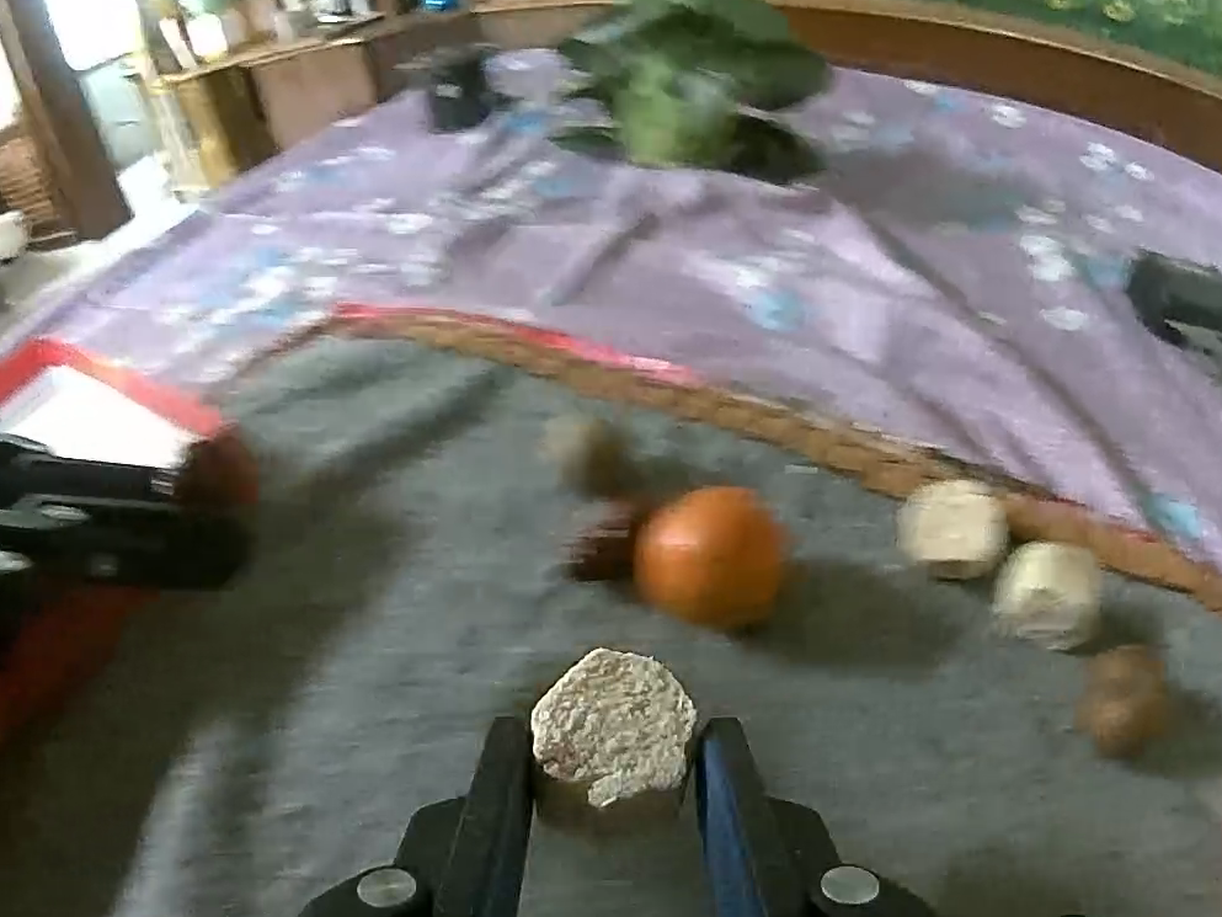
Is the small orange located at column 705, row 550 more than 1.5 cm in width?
Yes.

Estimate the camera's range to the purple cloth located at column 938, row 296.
25.2 cm.

